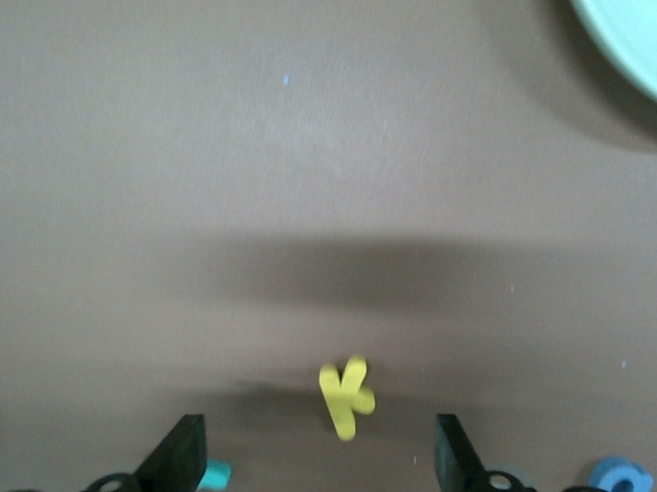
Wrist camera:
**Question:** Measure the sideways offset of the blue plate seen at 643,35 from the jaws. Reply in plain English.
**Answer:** I need to move sideways to line up with the blue plate seen at 643,35, and the move is 12.6 cm to the right.

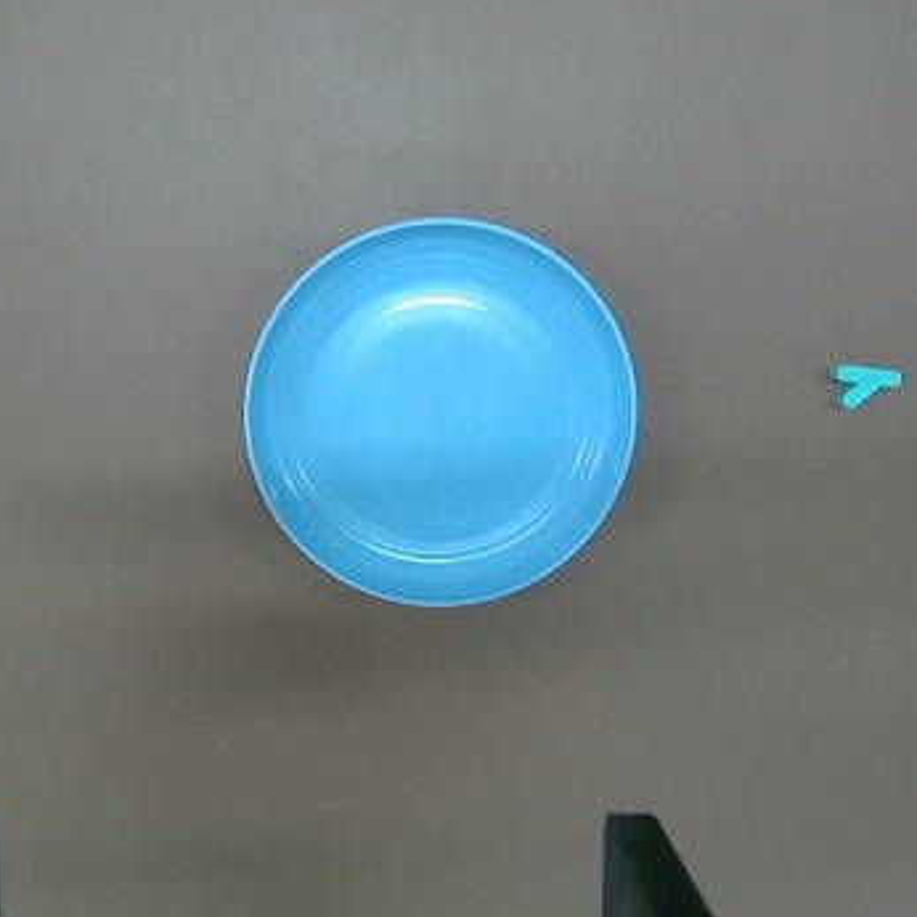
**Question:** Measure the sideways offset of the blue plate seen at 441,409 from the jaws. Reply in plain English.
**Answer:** I need to move sideways to line up with the blue plate seen at 441,409, and the move is 4.7 cm to the right.

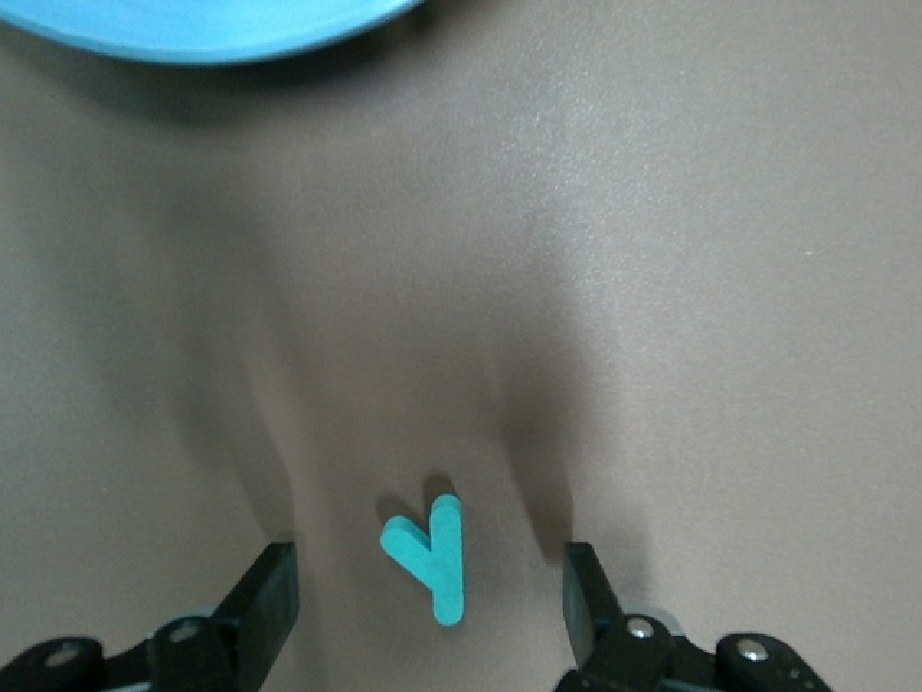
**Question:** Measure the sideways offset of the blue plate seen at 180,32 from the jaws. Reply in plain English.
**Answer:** I need to move sideways to line up with the blue plate seen at 180,32, and the move is 5.1 cm to the left.

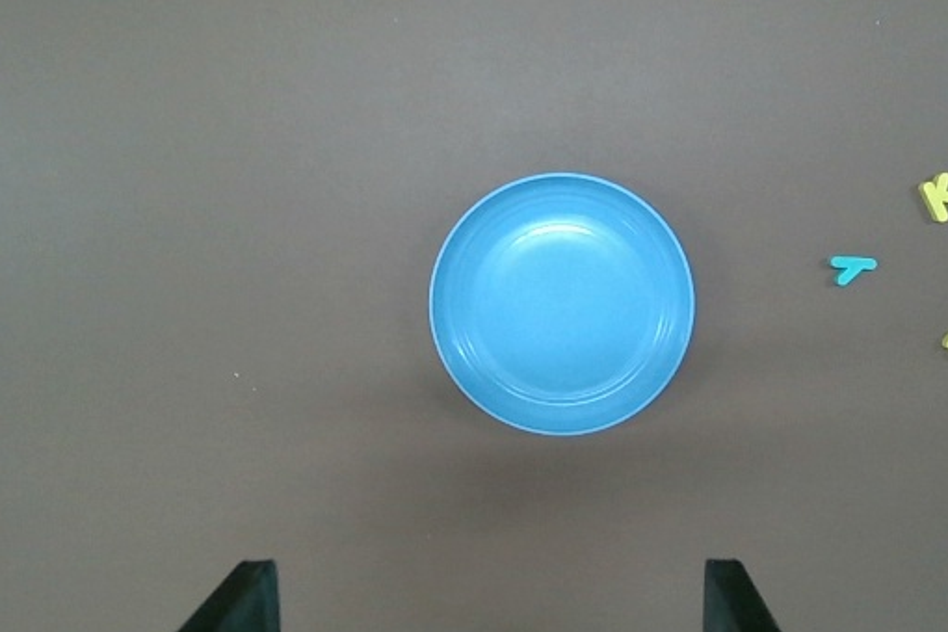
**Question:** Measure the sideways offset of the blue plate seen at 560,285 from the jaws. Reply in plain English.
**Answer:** I need to move sideways to line up with the blue plate seen at 560,285, and the move is 2.6 cm to the right.

